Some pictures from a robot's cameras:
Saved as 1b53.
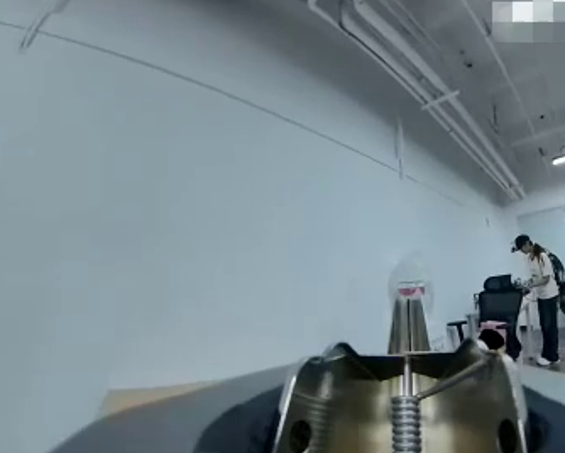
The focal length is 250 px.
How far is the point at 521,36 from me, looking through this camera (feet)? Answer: 5.5
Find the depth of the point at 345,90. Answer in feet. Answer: 6.4
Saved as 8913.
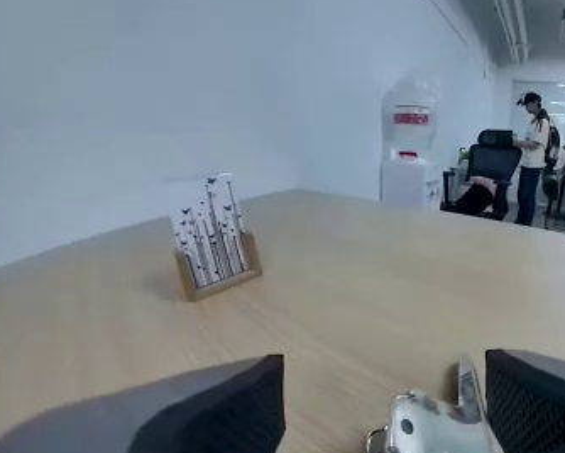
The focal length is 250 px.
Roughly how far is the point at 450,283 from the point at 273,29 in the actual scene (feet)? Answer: 3.3
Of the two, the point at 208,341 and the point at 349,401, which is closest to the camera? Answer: point at 349,401
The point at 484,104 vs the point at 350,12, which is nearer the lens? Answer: point at 350,12
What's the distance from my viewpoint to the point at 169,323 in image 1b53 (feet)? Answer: 3.5
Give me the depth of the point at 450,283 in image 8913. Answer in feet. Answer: 0.9
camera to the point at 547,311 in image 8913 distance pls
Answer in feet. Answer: 0.6
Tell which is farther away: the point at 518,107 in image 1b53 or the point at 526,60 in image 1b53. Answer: point at 518,107 in image 1b53
